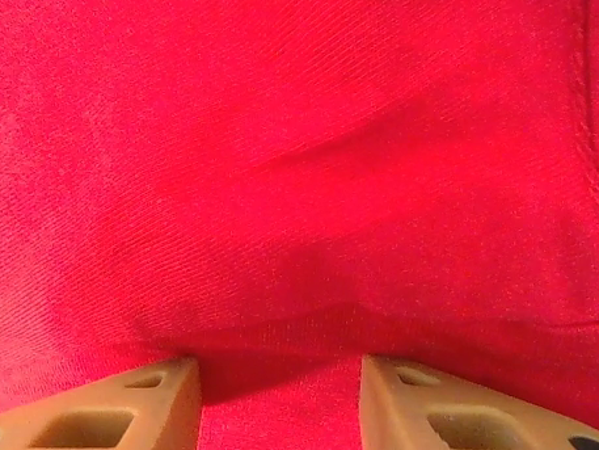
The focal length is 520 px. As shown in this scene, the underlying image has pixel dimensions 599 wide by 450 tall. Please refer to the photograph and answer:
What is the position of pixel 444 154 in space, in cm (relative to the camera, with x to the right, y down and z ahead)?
(2.2, -1.1, 7.8)

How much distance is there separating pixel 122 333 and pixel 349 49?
0.062 metres

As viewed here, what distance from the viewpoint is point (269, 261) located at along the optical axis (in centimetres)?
8.3

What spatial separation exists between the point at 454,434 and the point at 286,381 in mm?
33

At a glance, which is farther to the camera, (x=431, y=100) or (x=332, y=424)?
(x=332, y=424)

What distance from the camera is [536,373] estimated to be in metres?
0.086

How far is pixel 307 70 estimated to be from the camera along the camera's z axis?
0.246ft

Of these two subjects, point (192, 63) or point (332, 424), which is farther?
point (332, 424)

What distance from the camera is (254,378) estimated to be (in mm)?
99

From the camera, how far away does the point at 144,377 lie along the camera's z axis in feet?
0.271

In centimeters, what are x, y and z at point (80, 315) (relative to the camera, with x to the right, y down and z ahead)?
(-3.9, 1.6, 9.1)

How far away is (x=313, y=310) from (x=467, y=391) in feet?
0.087

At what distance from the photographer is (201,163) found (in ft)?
0.269

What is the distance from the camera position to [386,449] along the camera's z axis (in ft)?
0.259

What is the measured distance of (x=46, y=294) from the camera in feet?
0.298

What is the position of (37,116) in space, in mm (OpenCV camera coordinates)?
(-45, -18, 85)

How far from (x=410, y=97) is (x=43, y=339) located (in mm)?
77

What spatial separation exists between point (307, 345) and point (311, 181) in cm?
3.0

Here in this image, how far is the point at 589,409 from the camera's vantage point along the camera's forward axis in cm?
8.6

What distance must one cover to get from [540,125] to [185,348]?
0.069 m
